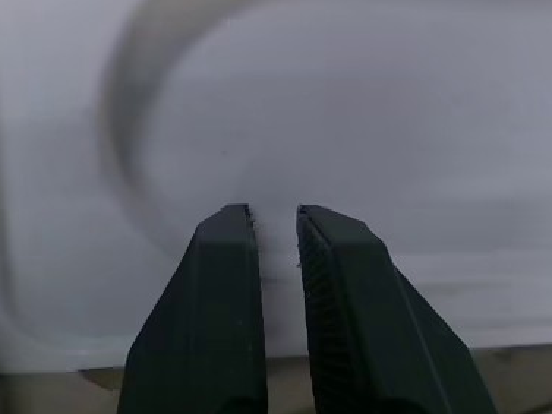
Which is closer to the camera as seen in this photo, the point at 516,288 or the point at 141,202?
the point at 141,202

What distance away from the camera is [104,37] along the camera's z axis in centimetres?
8.3

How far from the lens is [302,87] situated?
97 mm

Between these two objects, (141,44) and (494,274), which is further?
(494,274)

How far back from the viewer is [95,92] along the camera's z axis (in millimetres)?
85

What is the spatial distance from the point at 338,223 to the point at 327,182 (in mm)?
19

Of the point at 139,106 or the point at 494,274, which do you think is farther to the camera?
the point at 494,274

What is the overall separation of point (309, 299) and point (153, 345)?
0.026 metres

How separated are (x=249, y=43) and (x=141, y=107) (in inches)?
0.80

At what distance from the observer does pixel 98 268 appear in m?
0.090

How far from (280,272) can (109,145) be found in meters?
0.036

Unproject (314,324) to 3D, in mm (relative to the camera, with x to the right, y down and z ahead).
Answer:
(5, 16, 81)

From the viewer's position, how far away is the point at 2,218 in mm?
84

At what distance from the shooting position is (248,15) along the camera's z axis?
0.297 ft

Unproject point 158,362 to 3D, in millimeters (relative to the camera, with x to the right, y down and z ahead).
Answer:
(-13, 17, 63)

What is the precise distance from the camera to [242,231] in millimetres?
79

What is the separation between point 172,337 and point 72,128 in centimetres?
3.8

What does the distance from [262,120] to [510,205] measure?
0.055 metres

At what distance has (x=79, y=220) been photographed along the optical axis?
88 mm

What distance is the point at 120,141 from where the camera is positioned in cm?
8.8

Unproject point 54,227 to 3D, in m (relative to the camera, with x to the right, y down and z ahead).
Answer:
(-0.034, 0.003, 0.087)
